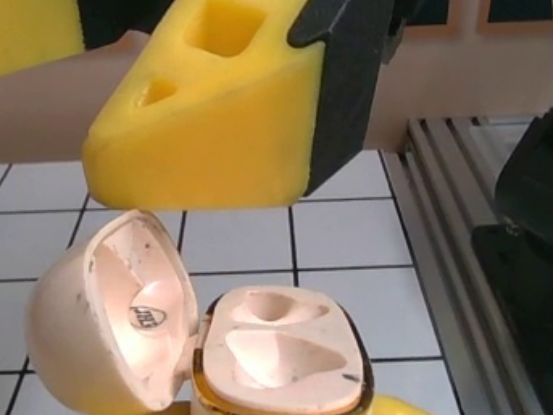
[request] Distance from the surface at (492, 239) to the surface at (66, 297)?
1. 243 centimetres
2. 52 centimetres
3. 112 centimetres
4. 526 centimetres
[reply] 2
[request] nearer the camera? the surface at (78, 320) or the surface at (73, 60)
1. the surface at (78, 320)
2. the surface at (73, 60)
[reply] 1
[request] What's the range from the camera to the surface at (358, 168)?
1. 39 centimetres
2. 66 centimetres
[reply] 2
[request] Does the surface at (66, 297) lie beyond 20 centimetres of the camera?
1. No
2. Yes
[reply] 1
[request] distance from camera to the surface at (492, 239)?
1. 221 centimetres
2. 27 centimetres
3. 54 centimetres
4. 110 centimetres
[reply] 3
